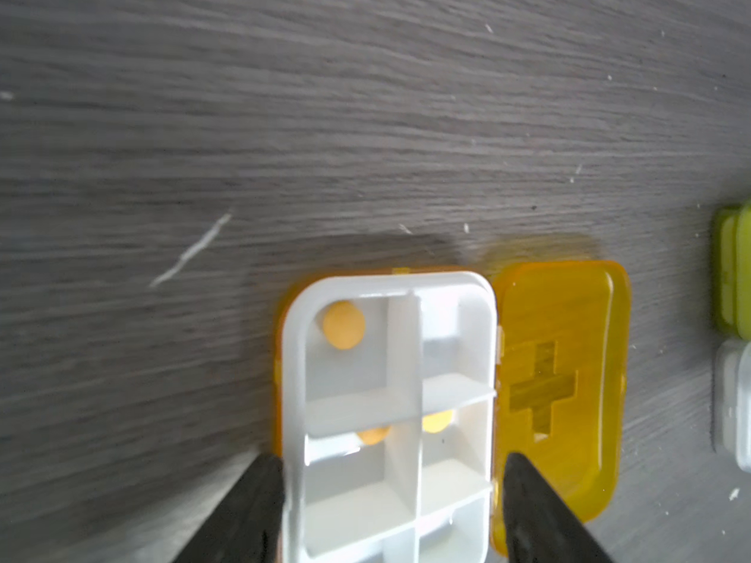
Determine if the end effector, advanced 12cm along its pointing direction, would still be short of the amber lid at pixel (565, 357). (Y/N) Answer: N
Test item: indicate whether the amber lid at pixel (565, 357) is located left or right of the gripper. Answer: right
